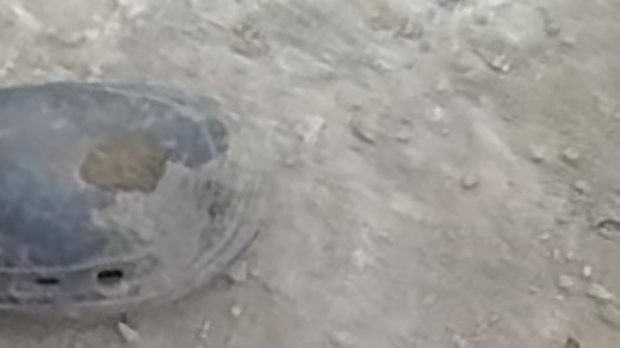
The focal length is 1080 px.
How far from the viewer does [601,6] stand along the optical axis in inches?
20.54

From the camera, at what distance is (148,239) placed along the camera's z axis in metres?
0.44

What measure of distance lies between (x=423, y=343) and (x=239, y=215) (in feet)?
0.30

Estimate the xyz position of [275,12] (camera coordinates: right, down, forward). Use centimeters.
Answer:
(-1.6, -7.9, 54.8)

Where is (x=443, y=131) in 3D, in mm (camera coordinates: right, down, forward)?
(61, -20, 492)

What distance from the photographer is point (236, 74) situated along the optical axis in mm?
531

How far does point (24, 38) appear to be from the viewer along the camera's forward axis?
55.5 cm

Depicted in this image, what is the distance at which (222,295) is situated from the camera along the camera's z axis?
0.46 meters

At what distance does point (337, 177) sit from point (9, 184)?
5.40 inches

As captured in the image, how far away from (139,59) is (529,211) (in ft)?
0.68

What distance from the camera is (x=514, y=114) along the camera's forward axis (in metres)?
0.49

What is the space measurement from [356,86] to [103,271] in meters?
0.15

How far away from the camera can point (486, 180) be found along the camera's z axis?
47.4 cm

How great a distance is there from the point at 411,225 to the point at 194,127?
0.329ft

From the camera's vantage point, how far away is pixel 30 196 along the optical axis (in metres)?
0.44

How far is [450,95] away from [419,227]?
72 mm

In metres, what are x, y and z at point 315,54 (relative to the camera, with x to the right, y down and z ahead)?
(0.003, -0.058, 0.530)

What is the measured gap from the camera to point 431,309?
0.44 m
